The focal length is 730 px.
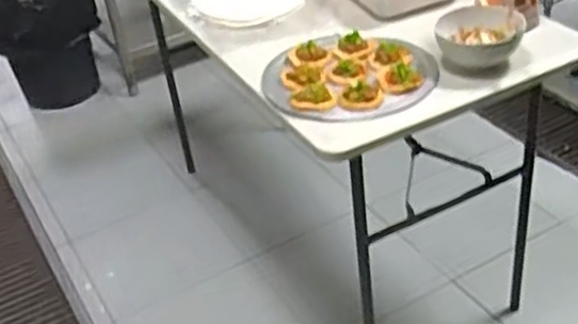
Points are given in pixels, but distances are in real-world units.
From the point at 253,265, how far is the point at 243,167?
44.0 centimetres

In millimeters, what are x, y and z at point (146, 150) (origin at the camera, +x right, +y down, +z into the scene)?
(-551, -40, 2894)

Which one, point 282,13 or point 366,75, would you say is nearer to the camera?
point 366,75

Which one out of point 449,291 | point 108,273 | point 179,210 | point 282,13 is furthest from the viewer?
point 179,210

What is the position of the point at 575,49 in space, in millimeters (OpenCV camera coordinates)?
(563, -220, 1436)

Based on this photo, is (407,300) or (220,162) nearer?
(407,300)

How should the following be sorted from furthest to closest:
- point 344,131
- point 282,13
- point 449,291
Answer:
point 449,291, point 282,13, point 344,131

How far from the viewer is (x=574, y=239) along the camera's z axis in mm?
2170

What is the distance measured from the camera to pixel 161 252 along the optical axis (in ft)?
7.656

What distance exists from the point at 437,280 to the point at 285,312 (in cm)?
44.6

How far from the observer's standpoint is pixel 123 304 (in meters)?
2.135

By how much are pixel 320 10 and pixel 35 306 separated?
4.123 ft

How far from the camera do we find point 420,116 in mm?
1321

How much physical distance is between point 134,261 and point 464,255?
1014 mm

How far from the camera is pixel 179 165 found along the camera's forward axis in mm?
2740

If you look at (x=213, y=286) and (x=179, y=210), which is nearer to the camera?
(x=213, y=286)

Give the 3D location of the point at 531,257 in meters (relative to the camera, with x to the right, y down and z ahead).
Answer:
(0.755, 0.297, 2.232)

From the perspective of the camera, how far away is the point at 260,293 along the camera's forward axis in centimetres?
207.4

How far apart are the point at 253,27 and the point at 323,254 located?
0.784 metres

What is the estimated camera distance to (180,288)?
7.114ft

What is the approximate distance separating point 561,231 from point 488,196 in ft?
1.062

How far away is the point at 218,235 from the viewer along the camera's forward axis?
2.361 meters

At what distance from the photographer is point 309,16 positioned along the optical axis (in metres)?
1.770
